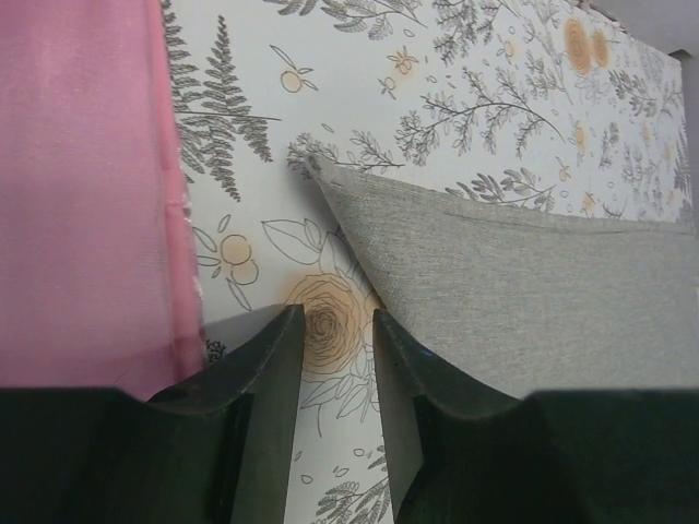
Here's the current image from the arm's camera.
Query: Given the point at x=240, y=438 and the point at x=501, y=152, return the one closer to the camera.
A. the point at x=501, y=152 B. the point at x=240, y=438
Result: B. the point at x=240, y=438
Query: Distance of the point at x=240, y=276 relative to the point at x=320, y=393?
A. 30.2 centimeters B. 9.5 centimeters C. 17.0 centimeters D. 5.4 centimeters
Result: D. 5.4 centimeters
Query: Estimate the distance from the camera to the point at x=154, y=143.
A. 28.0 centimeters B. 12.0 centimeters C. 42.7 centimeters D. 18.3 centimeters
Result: B. 12.0 centimeters
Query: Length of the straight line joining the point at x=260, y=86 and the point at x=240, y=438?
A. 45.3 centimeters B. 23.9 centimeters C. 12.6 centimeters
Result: C. 12.6 centimeters
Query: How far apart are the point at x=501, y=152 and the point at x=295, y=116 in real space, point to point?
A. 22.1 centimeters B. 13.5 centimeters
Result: B. 13.5 centimeters
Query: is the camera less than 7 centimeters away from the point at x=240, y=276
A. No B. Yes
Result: A. No
